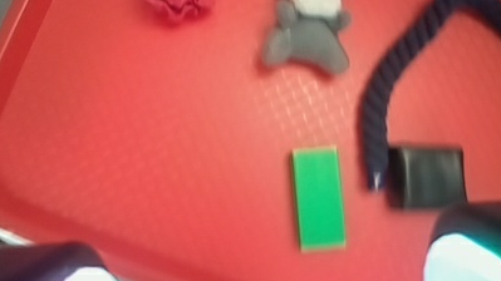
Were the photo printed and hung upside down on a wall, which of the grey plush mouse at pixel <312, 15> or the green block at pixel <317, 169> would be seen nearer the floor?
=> the grey plush mouse
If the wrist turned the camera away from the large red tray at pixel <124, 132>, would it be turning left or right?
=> right
